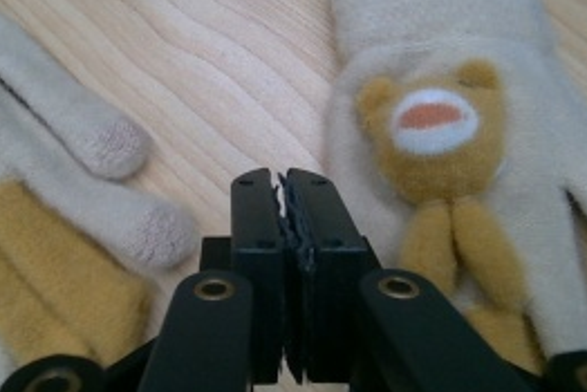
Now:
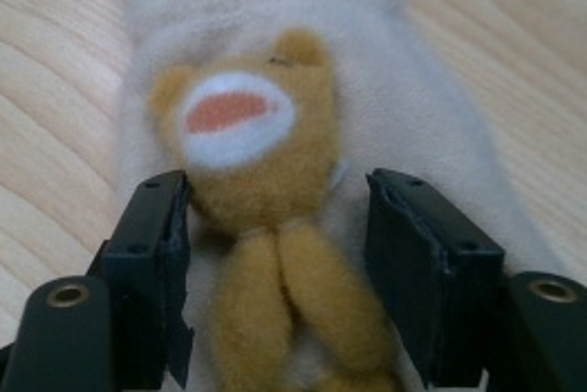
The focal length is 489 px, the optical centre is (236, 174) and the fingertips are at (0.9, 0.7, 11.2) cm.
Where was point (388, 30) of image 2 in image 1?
[543, 66]
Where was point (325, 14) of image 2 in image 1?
[498, 50]
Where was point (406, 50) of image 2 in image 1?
[556, 82]
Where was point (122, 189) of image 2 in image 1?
[332, 161]
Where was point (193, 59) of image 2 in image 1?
[392, 73]
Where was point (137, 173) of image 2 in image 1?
[345, 150]
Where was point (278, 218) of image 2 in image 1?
[456, 194]
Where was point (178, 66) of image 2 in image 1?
[380, 77]
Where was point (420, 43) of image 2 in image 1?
[566, 78]
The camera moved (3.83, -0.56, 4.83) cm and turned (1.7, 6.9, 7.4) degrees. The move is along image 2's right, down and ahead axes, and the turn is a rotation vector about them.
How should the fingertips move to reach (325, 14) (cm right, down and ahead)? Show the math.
Same point in image 1: (498, 50)
Lens distortion: small
Corrected for the turn = (498, 50) rotated by (-1.7, -6.9, -7.4) degrees = (409, 44)
Shift in x = 409 - 325 = 84 px
Pixels from centre = 409 - 236 = 173 px
Depth = (focal length * move right - pixels from centre * move ahead) / shift = (489 * 3.83 - 173 * 4.83) / 84 = (1872.87 - 835.59) / 84 = 1037.28 / 84 = 12.3 cm
Right of the camera = (x - centre x) * depth / focal length = (325 - 236) * 12.3 / 489 = 2.2 cm
Down from the camera = (y - centre y) * depth / focal length = (14 - 174) * 12.3 / 489 = -4.0 cm
Offset = (right, down, depth) - fingertips = (2.2, -4.0, 12.3) - (0.9, 0.7, 11.2) = (1.3, -4.7, 1.1) cm
Between the fingers? no
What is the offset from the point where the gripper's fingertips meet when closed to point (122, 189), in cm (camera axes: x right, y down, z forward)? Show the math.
Same point in image 1: (332, 161)
Lens distortion: small
Corrected for the turn = (332, 161) rotated by (-1.7, -6.9, -7.4) degrees = (271, 167)
Shift in x = 271 - 122 = 149 px
Pixels from centre = 271 - 236 = 35 px
Depth = (focal length * move right - pixels from centre * move ahead) / shift = (489 * 3.83 - 35 * 4.83) / 149 = (1872.87 - 169.05) / 149 = 1703.82 / 149 = 11.4 cm
Right of the camera = (x - centre x) * depth / focal length = (122 - 236) * 11.4 / 489 = -2.7 cm
Down from the camera = (y - centre y) * depth / focal length = (189 - 174) * 11.4 / 489 = 0.3 cm
Offset = (right, down, depth) - fingertips = (-2.7, 0.3, 11.4) - (0.9, 0.7, 11.2) = (-3.6, -0.4, 0.2) cm
Between the fingers? maybe
